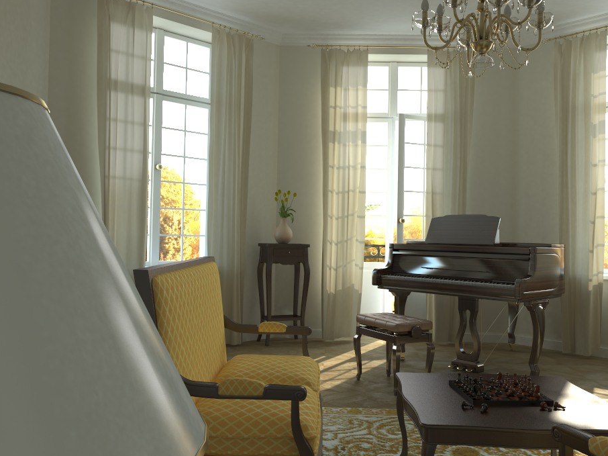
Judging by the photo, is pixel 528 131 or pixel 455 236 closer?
pixel 455 236

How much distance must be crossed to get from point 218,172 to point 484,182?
10.3ft

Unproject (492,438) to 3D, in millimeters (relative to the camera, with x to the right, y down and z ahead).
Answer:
(733, 815, 2312)

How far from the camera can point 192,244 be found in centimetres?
669

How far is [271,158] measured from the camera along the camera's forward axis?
7.05 meters

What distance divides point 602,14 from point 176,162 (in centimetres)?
480

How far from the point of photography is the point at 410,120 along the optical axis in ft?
23.5

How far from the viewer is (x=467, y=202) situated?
7.04 meters

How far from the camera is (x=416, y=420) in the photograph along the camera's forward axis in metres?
2.55

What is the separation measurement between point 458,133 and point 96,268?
699 centimetres

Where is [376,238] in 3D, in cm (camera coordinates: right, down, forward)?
(90, 13, 738)

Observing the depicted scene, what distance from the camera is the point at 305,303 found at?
6.72 metres

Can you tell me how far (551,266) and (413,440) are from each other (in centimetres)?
223

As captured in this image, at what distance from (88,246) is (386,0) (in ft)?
20.4

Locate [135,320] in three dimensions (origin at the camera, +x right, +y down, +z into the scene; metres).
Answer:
(-0.08, 0.04, 0.27)

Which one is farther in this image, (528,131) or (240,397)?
(528,131)

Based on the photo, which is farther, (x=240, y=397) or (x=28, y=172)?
(x=240, y=397)

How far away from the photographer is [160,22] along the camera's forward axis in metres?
6.18

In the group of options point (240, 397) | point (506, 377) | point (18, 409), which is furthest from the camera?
point (506, 377)

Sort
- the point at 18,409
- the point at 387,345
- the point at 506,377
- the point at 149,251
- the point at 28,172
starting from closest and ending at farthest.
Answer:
the point at 18,409 < the point at 28,172 < the point at 506,377 < the point at 387,345 < the point at 149,251

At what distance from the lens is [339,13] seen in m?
6.36

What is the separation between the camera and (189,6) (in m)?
6.19

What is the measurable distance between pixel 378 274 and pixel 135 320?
216 inches
